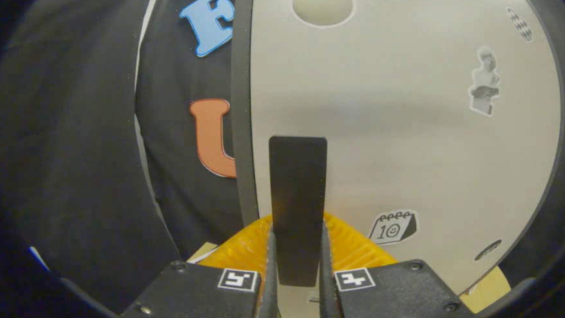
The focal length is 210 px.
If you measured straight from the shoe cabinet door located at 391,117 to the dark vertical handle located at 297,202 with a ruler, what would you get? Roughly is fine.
4in or so.
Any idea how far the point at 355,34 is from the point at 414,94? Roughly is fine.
It comes to 3in.
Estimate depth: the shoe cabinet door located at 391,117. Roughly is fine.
Close to 5in.
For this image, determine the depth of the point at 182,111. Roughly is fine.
Approximately 27in.
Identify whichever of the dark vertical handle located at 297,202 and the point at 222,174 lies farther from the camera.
My answer is the point at 222,174.
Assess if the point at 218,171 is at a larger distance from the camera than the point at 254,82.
Yes.
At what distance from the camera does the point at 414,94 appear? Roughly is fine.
Around 5in.
